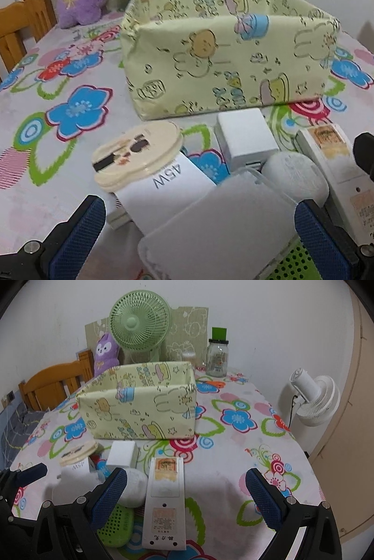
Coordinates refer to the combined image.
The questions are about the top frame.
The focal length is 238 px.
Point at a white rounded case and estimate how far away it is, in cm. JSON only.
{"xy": [296, 174], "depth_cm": 15.0}
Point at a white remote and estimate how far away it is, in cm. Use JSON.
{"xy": [342, 170], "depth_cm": 15.6}
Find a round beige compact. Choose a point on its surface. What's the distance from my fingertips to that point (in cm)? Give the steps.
Where the fingertips would meet: pixel (197, 193), depth ≈ 13.1 cm
Round beige compact: pixel (136, 154), depth ≈ 16.4 cm
Ahead = object depth − fingertip depth = 16.4 − 13.1 = 3.3 cm
Right of the fingertips ≈ -4.3 cm
Down from the fingertips ≈ -1.8 cm
Distance = √(ahead² + right² + down²) = √(3.3² + (-4.3)² + (-1.8)²) = 5.7 cm
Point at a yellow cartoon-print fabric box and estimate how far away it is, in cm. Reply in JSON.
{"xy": [226, 54], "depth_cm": 18.0}
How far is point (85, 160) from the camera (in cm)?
19.8
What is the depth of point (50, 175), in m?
0.185
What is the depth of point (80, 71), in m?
0.312
